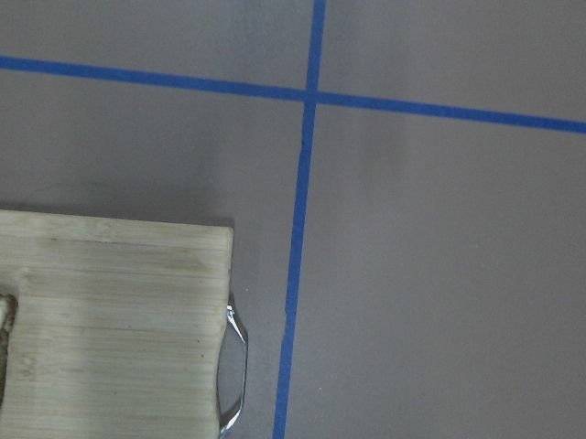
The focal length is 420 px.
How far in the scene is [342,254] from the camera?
374mm

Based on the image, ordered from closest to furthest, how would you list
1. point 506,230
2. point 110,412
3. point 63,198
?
point 110,412
point 63,198
point 506,230

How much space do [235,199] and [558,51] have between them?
13.00 inches

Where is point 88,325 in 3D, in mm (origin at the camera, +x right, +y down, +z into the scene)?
(-162, 84, 332)

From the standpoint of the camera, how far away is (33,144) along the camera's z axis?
14.10 inches

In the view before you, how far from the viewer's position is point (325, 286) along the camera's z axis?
14.67 inches

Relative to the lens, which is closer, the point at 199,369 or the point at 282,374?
the point at 199,369

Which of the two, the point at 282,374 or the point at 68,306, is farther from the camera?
the point at 282,374

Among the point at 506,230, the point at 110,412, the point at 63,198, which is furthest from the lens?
the point at 506,230

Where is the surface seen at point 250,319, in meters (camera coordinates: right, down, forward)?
(-0.038, 0.088, 0.367)

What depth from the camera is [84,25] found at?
36.4 centimetres

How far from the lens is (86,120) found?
0.362m

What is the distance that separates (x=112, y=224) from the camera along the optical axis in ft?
1.093

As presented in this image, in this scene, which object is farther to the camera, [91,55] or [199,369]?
[91,55]

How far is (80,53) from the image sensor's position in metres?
0.363

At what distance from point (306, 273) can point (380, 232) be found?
0.076 metres

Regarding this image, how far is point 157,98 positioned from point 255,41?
10.0cm

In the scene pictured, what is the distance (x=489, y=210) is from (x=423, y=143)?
3.40 inches

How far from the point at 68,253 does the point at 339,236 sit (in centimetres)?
22.2

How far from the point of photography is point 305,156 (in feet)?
1.227

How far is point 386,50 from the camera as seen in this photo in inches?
15.03

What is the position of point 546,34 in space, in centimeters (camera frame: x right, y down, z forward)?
(23.5, -17.2, 39.3)

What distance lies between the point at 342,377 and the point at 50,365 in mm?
238
